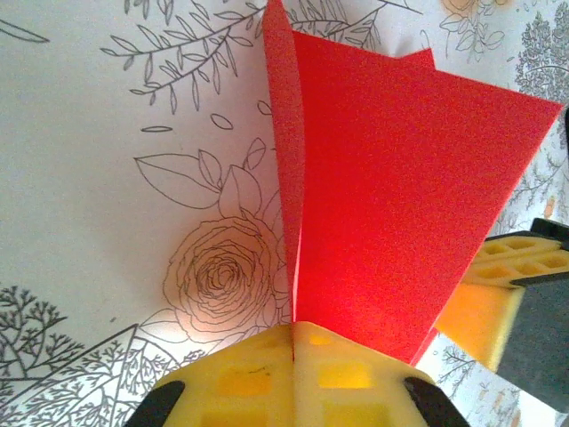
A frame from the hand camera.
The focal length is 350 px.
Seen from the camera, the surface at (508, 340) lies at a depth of 0.123 metres.
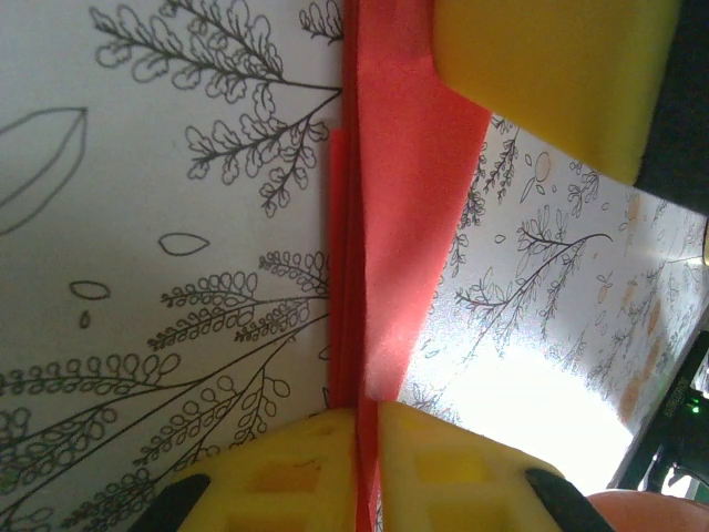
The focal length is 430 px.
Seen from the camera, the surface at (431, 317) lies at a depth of 0.107 metres.
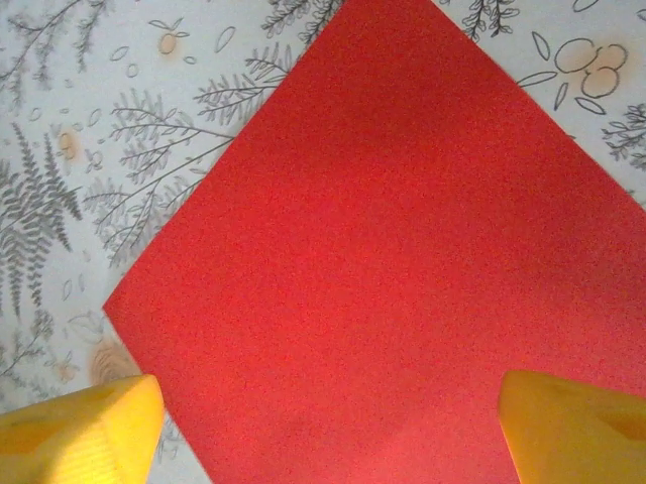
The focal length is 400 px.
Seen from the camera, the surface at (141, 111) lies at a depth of 0.171 metres.
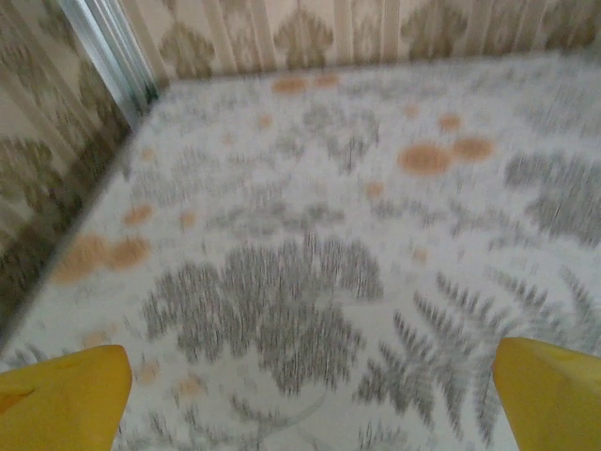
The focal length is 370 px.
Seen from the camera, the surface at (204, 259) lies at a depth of 0.261 metres.
